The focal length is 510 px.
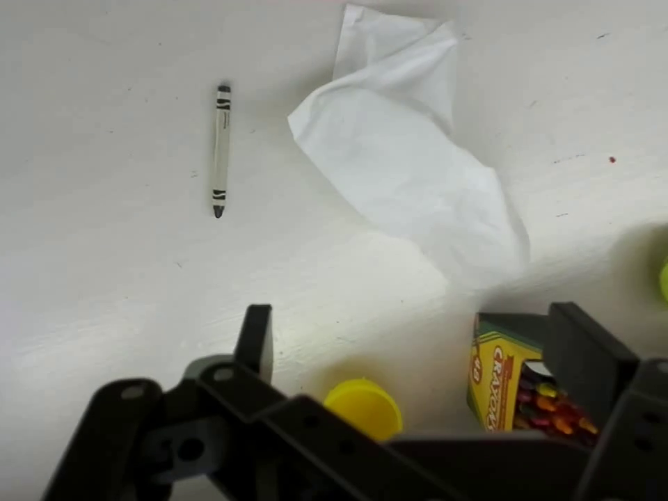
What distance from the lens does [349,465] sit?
8.1 cm

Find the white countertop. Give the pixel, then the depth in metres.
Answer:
(74, 292), 0.370 metres

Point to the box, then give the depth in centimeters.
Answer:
(492, 382), 34.5 centimeters

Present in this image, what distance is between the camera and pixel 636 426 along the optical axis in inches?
3.60

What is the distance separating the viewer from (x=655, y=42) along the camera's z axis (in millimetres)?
353

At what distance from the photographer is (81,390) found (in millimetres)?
385

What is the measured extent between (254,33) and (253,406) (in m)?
0.299

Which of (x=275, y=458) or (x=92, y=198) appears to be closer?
(x=275, y=458)

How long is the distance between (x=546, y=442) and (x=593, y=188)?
32.1 centimetres

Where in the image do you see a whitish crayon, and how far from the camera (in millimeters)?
[220, 149], 353 millimeters

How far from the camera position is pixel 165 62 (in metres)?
0.341

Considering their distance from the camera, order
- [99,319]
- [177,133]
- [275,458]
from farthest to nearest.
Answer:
1. [99,319]
2. [177,133]
3. [275,458]

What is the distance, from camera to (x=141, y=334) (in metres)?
0.377

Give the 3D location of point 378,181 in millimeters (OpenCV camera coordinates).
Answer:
(29, -44, 330)

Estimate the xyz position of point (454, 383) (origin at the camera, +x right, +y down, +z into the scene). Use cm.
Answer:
(9.3, 10.3, 39.7)

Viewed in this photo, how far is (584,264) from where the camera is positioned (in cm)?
38.3

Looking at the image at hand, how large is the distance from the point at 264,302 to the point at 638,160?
0.934ft

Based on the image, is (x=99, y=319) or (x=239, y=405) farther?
(x=99, y=319)

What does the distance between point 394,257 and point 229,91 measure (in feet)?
0.536

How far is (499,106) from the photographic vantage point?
35.7 centimetres
